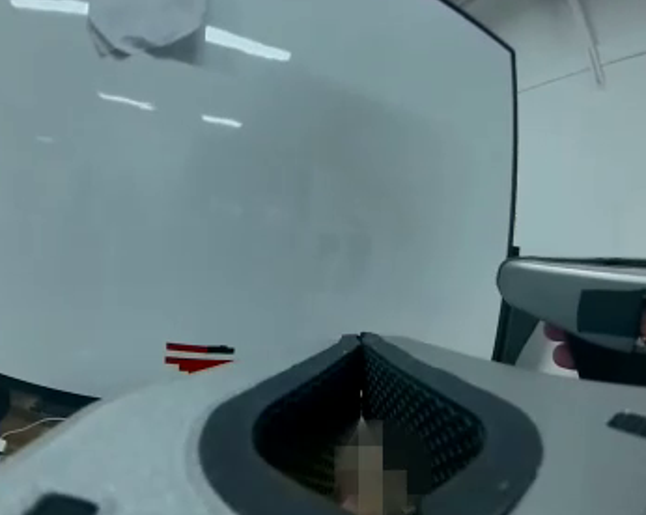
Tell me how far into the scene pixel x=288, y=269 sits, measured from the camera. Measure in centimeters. 43.5
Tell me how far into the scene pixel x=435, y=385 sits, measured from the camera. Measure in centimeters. 7.4
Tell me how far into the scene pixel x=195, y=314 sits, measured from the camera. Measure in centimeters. 39.6
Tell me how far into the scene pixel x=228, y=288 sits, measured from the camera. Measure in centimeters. 40.8
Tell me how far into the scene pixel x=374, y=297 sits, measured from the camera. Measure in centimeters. 49.9
